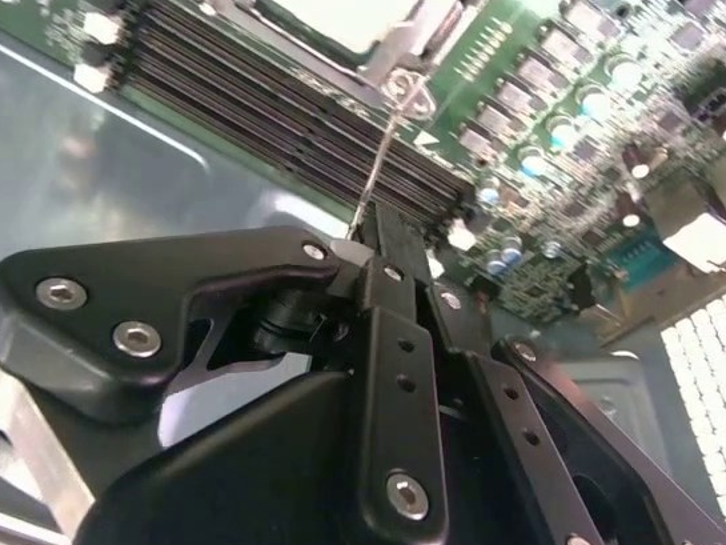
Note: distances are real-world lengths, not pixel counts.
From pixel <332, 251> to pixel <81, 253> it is 5.2cm.
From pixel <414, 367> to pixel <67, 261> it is 5.6cm.
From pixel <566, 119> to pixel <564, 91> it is 1.0cm.
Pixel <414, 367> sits 8.8cm from the camera.
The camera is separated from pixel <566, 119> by 18.7cm.
